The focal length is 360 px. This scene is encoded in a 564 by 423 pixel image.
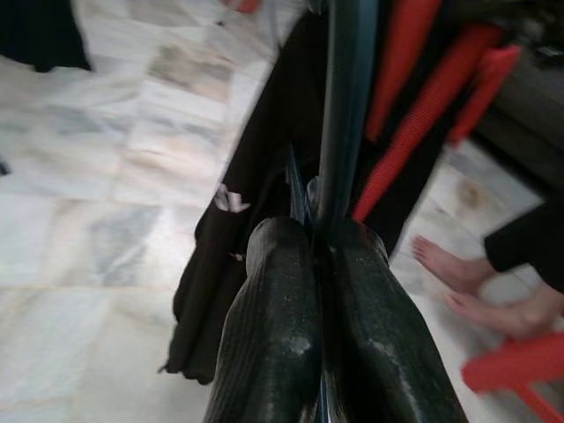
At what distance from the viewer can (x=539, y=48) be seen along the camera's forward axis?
0.450 feet

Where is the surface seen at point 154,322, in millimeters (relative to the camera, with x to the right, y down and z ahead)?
(-270, 233, 733)

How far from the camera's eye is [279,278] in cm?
6.3

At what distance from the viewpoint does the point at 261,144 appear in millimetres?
190

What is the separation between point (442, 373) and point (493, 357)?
94.9cm

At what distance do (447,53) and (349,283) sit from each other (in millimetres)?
124

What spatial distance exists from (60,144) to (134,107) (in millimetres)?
237

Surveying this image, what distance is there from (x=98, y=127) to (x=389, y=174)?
99.2 cm

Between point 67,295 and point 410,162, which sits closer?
point 410,162

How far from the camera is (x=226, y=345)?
6.0 cm

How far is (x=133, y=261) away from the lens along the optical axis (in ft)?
2.609

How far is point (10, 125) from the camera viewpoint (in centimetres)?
89.4

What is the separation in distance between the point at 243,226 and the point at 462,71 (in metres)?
0.158

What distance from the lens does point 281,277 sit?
0.063m

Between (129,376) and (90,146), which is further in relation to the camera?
(90,146)

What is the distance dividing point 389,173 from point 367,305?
133 mm

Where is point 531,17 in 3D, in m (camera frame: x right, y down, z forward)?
(0.091, -0.071, 0.130)

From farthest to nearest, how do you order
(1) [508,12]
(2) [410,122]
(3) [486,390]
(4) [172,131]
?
1. (4) [172,131]
2. (3) [486,390]
3. (2) [410,122]
4. (1) [508,12]

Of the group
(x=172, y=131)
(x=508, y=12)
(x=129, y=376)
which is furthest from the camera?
(x=172, y=131)

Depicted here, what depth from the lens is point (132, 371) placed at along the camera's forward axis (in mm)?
669

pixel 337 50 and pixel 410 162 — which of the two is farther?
pixel 410 162

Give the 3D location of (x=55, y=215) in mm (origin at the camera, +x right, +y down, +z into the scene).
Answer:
(-525, 13, 809)

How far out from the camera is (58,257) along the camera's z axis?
760 mm
